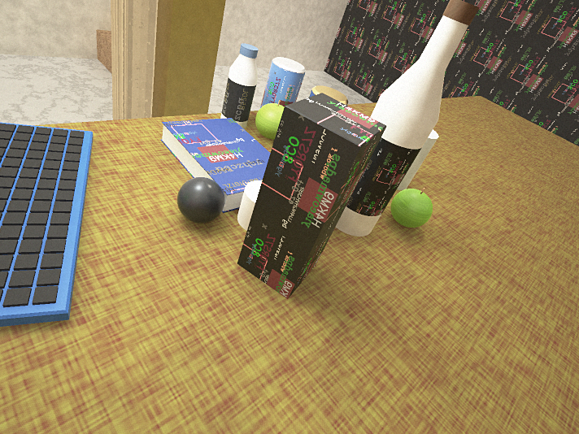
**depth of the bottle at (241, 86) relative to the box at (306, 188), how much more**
29.8 cm

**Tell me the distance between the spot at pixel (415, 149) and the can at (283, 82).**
32.1 cm

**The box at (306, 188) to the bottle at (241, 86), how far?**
37.3 cm

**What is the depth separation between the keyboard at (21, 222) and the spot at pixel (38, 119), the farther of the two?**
171.6 cm

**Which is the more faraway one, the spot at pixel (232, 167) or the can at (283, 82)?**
the can at (283, 82)

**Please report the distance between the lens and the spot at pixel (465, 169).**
85.2 cm

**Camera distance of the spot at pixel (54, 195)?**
37.8 cm

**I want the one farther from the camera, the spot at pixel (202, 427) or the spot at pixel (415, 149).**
the spot at pixel (415, 149)

